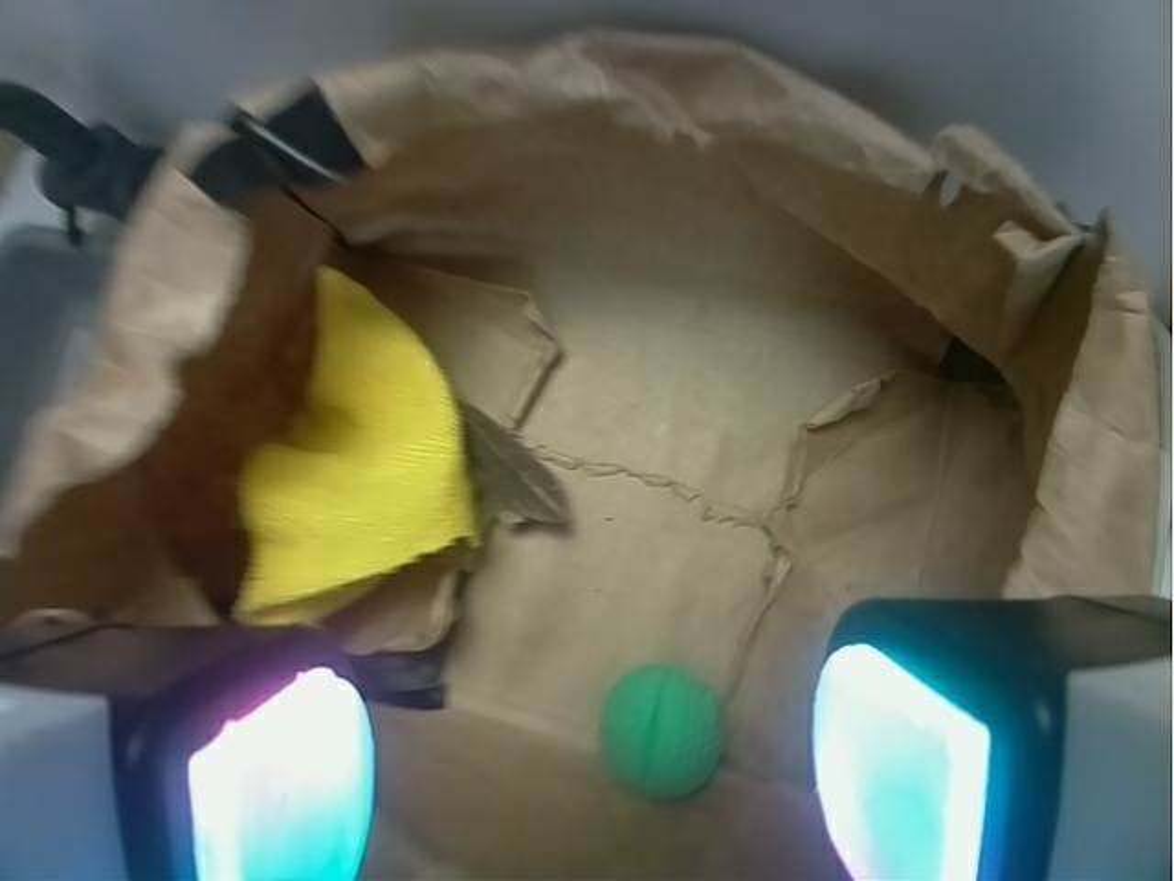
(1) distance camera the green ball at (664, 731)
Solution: 18.0cm, roughly.
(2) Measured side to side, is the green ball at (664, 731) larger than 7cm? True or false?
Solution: false
